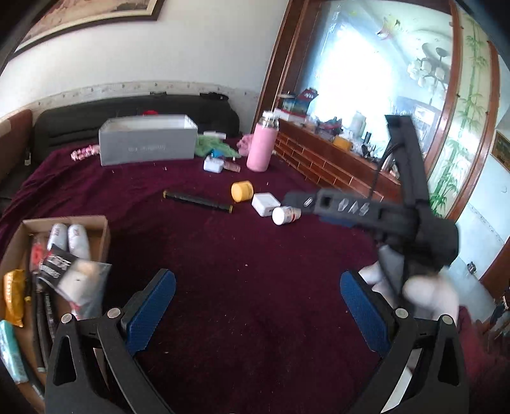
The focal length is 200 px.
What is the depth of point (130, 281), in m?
0.204
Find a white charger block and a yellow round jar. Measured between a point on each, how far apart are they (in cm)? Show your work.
White charger block: pixel (265, 204), depth ≈ 39.4 cm
Yellow round jar: pixel (242, 191), depth ≈ 39.6 cm
Difference in the image plane ≈ 5.3 cm
Depth difference = 39.6 - 39.4 = 0.2 cm
Total distance = sqrt(difference in the image plane^2 + depth difference^2) = sqrt(5.3^2 + 0.2^2) = 5.3 cm
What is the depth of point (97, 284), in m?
0.135
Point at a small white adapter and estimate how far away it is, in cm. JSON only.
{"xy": [213, 164], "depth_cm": 49.2}
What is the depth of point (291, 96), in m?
1.137
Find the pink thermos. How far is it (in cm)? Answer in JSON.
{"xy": [263, 146], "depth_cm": 52.9}
